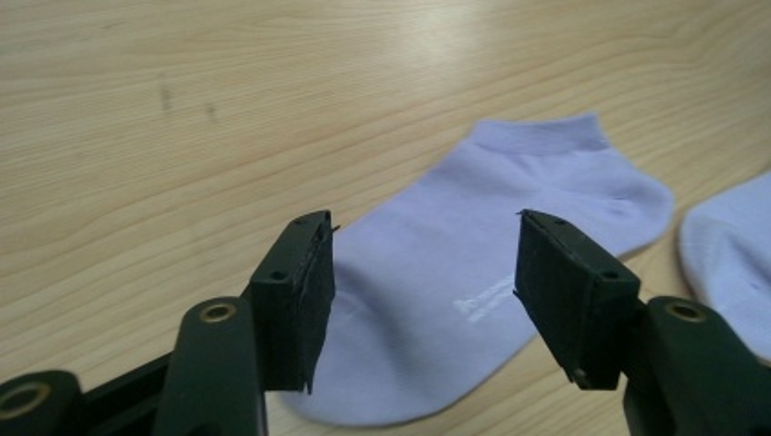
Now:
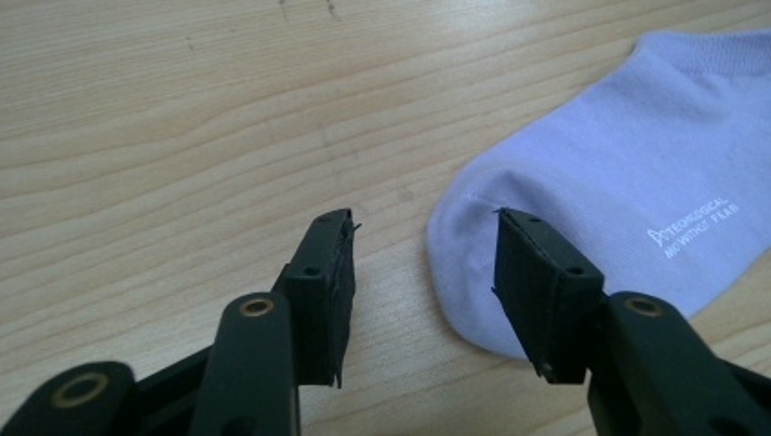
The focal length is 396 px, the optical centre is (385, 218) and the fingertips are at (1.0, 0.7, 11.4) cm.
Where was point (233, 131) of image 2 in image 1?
[110, 233]
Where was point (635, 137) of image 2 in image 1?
[462, 214]
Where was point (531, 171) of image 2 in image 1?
[365, 254]
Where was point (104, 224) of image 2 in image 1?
out of view
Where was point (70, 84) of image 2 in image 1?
out of view
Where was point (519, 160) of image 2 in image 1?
[360, 243]
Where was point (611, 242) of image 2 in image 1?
[418, 317]
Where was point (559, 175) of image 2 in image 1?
[389, 254]
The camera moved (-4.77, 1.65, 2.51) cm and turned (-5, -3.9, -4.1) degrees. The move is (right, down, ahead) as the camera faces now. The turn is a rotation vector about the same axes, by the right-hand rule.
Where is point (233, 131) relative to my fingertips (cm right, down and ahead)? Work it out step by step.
Match in image 1: (110, 233)
Lens distortion: small
With the camera's turn undone = (110, 233) rotated by (5, 3.9, 4.1) degrees = (148, 181)
Disparity in x = 148 - 233 = -85 px
Pixels from centre = 148 - 385 = -237 px
Depth = (focal length · move right - pixels from centre · move ahead) / disparity = (396 · (-4.77) - (-237) · 2.51) / (-85) = (-1888.92 - (-594.87)) / (-85) = -1294.05 / (-85) = 15.2 cm
Right of the camera = (x - centre x) · depth / focal length = (233 - 385) · 15.2 / 396 = -5.8 cm
Down from the camera = (y - centre y) · depth / focal length = (131 - 218) · 15.2 / 396 = -3.3 cm
Offset = (right, down, depth) - fingertips = (-5.8, -3.3, 15.2) - (1.0, 0.7, 11.4) = (-6.8, -4.0, 3.8) cm
Between the fingers? no
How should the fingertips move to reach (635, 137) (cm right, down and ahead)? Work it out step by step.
Match in image 1: (462, 214)
Lens distortion: small
With the camera's turn undone = (462, 214) rotated by (5, 3.9, 4.1) degrees = (492, 186)
Disparity in x = 492 - 635 = -143 px
Pixels from centre = 492 - 385 = 107 px
Depth = (focal length · move right - pixels from centre · move ahead) / disparity = (396 · (-4.77) - 107 · 2.51) / (-143) = (-1888.92 - 268.57) / (-143) = -2157.49 / (-143) = 15.1 cm
Right of the camera = (x - centre x) · depth / focal length = (635 - 385) · 15.1 / 396 = 9.5 cm
Down from the camera = (y - centre y) · depth / focal length = (137 - 218) · 15.1 / 396 = -3.1 cm
Offset = (right, down, depth) - fingertips = (9.5, -3.1, 15.1) - (1.0, 0.7, 11.4) = (8.5, -3.8, 3.7) cm
Between the fingers? no
